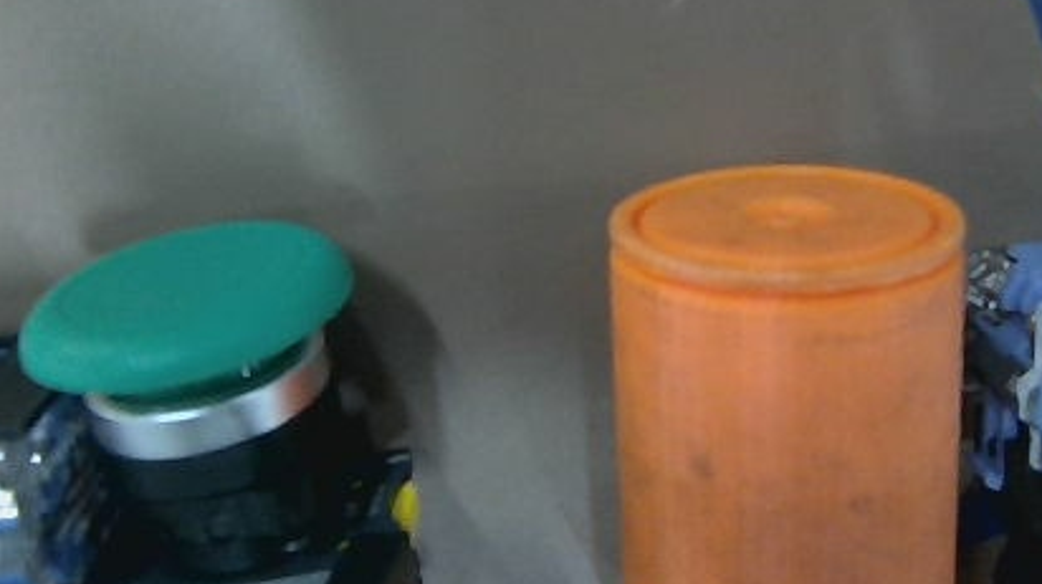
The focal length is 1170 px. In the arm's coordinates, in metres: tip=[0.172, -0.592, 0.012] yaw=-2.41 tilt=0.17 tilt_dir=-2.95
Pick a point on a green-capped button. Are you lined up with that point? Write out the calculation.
Green-capped button: at (185, 307)
Where the gripper would land: (763, 554)
Gap right in the picture ~ -0.073 m
Gap up in the picture ~ 0.040 m
Picture right, in the arm's axes = (cos(yaw), sin(yaw)) = (cos(-2.41), sin(-2.41)) = (-0.744, -0.668)
Picture up, in the arm's axes = (-sin(yaw), cos(yaw)) = (0.668, -0.744)
Move = gap right * picture right + gap up * picture up = -0.073 * (-0.744, -0.668) + 0.040 * (0.668, -0.744) = (0.081, 0.019) m
Goal = tip + move = (0.172, -0.592) + (0.081, 0.019) = (0.253, -0.573) m
Distance to move = sqrt(0.081**2 + 0.019**2) = 0.083 m
Lined up (within 0.02 m)? 0.083 >= 0.02, so no
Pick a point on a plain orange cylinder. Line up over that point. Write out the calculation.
Plain orange cylinder: at (785, 294)
Where the gripper would land: (763, 554)
Gap right in the picture ~ -0.002 m
Gap up in the picture ~ 0.043 m
Picture right, in the arm's axes = (cos(yaw), sin(yaw)) = (cos(-2.41), sin(-2.41)) = (-0.744, -0.668)
Picture up, in the arm's axes = (-sin(yaw), cos(yaw)) = (0.668, -0.744)
Move = gap right * picture right + gap up * picture up = -0.002 * (-0.744, -0.668) + 0.043 * (0.668, -0.744) = (0.030, -0.031) m
Goal = tip + move = (0.172, -0.592) + (0.030, -0.031) = (0.202, -0.623) m
Distance to move = sqrt(0.030**2 + (-0.031)**2) = 0.043 m
Lined up already (within 0.02 m)? 0.043 >= 0.02, so no
